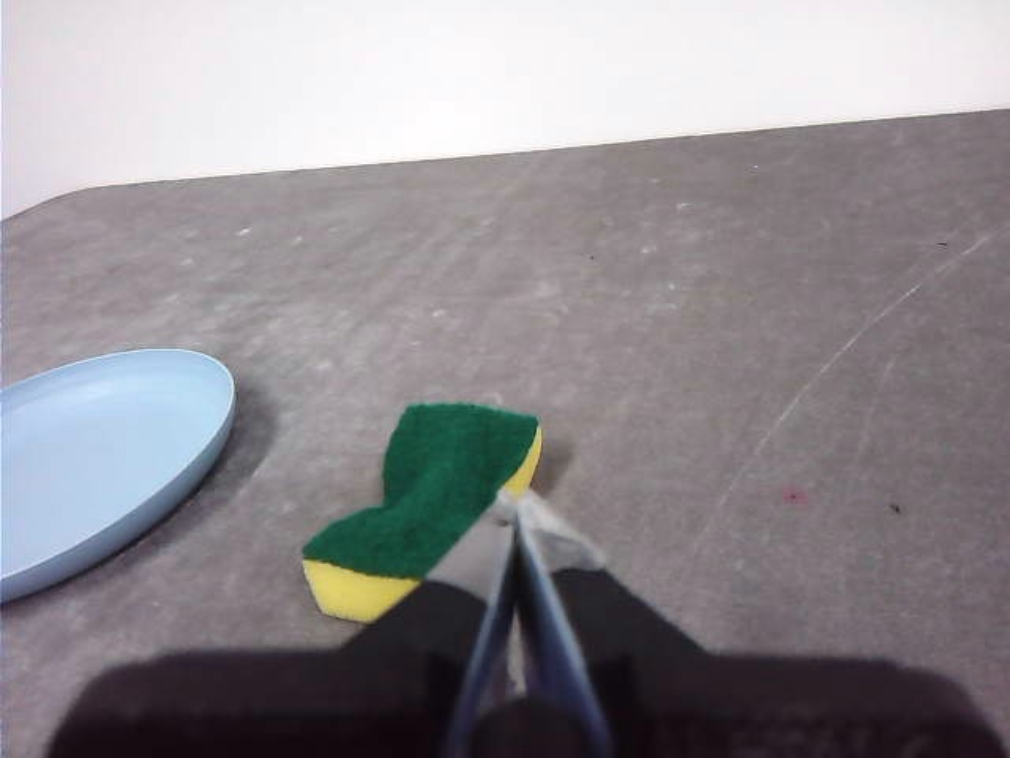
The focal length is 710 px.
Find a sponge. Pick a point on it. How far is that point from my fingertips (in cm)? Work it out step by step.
Where the fingertips would meet: at (517, 514), depth ~ 13.4 cm
Sponge: at (453, 454), depth ~ 30.0 cm
Forward = object depth - fingertip depth = 30.0 - 13.4 = 16.6 cm
Right of the fingertips ~ -2.7 cm
Down from the fingertips ~ 0.7 cm
Total distance = sqrt(forward**2 + right**2 + down**2) = sqrt(16.6**2 + (-2.7)**2 + 0.7**2) = 16.8 cm
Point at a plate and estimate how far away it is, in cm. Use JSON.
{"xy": [114, 435], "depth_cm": 41.5}
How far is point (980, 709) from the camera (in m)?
0.214
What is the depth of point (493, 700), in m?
0.102
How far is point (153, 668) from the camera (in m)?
0.056
